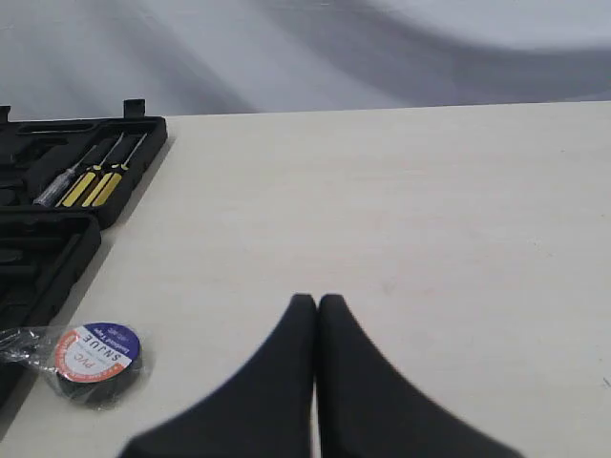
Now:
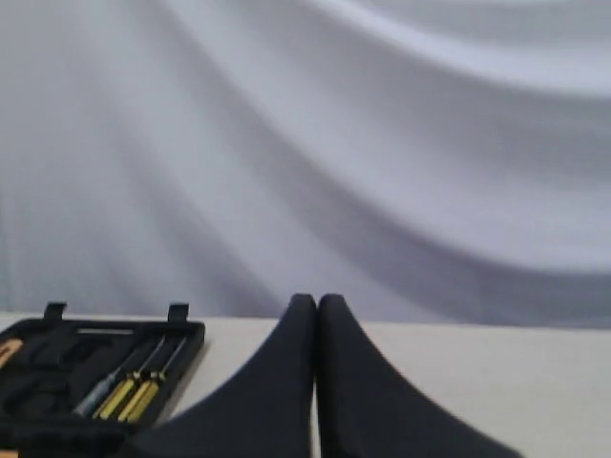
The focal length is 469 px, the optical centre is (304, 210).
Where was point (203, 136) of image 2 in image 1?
out of view
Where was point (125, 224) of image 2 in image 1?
[60, 19]
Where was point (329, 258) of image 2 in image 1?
[296, 49]
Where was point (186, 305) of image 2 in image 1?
[142, 101]
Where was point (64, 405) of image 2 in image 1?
[24, 197]
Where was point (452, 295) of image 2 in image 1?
[425, 83]
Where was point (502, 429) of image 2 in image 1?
[467, 193]
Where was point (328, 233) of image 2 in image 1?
[294, 19]
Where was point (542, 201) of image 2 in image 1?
out of view
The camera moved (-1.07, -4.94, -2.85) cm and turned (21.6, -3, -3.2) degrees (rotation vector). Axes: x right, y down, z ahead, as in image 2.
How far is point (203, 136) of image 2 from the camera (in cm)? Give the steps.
In image 1: out of view, so can't triangulate
Depth by eye ~ 86.7 cm
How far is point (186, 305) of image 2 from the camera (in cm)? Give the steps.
In image 1: (142, 101)
Lens distortion: small
Without the rotation = (142, 101) rotated by (-21.6, 3, 3.2) degrees = (173, 273)
Disparity in y = 273 - 305 = -32 px
Pixels from centre = 273 - 210 = 63 px
Depth = (focal length * move down - pixels from centre * move ahead) / disparity = (469 * (-4.94) - 63 * (-2.85)) / (-32) = (-2316.86 - (-179.55)) / (-32) = -2137.31 / (-32) = 66.8 cm
